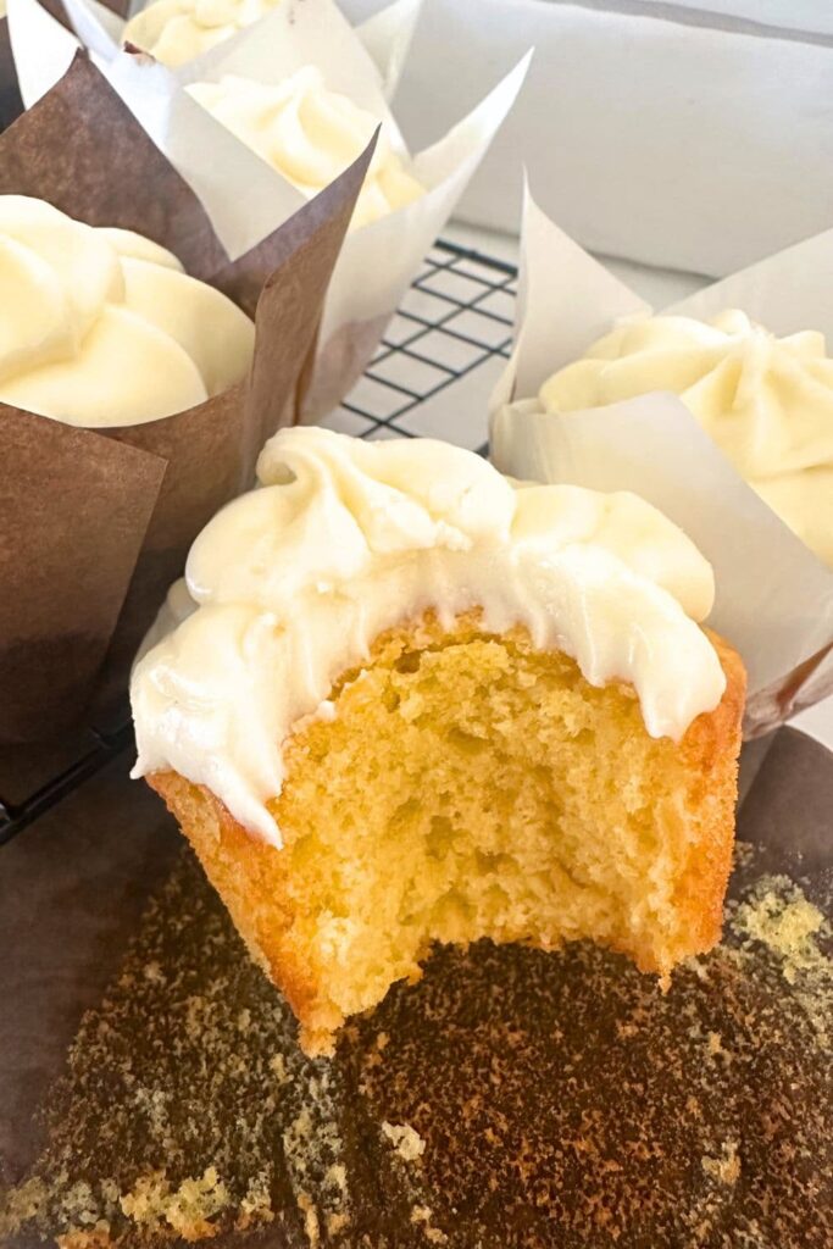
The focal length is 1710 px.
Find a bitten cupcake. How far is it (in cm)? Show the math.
Pixel: (440, 719)
Edges: (156, 643), (731, 793)
Span in pixels = √((731 − 156)² + (793 − 643)²) = 594 px
Actual span ≈ 6.8 cm
Distance from the camera = focal length × actual span / span in pixels = 1710 × 6.8 / 594 = 19.6 cm
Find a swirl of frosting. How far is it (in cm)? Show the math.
Pixel: (381, 578)
Edges: (151, 638), (695, 554)
Span in pixels = √((695 − 151)² + (638 − 554)²) = 550 px
Actual span ≈ 6.2 cm
Distance from the camera = focal length × actual span / span in pixels = 1710 × 6.2 / 550 = 19.3 cm
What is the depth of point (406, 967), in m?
0.216
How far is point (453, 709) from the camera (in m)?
0.205
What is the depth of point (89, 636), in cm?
21.3
